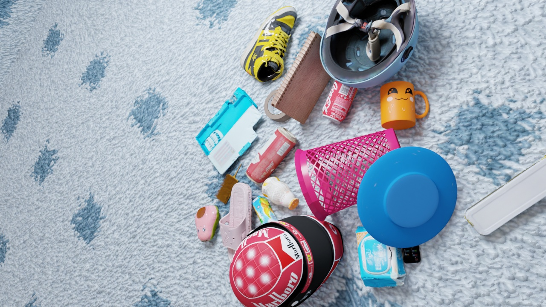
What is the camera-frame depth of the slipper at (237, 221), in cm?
110.0
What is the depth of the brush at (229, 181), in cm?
119.5
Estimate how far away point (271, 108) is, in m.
1.133
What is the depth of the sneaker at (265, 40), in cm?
116.8
